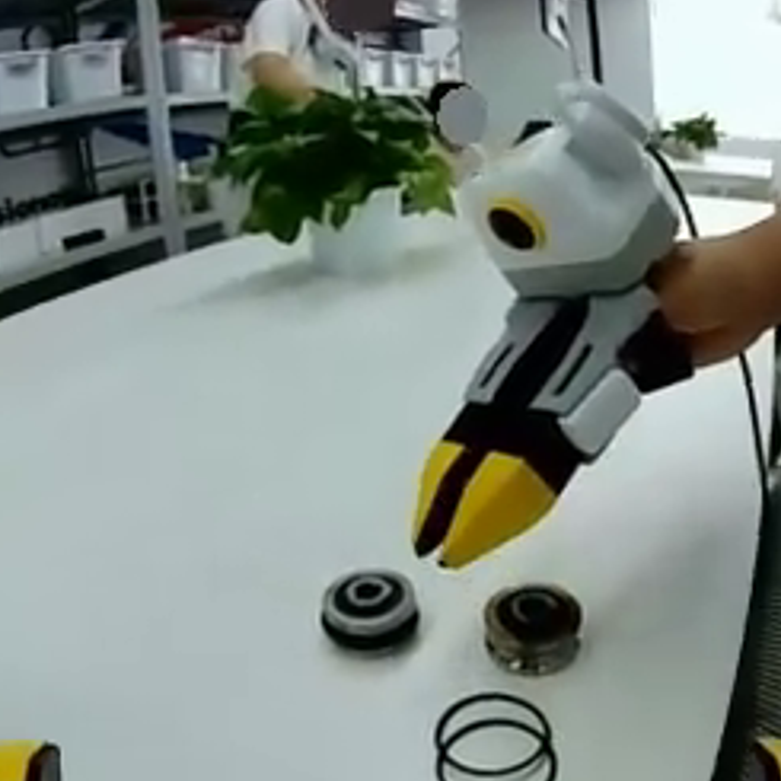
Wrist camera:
Which half of a non-mirrored copy of this photo contains the bare wheel at pixel (x=530, y=629), left or right?
[A] right
[B] left
[A]
Suppose I rotate this shot 90° clockwise to make it portrait. Will the ringed wheel at pixel (x=368, y=607) sit higher or lower in the frame than the bare wheel at pixel (x=530, y=629)?
[A] higher
[B] lower
[A]
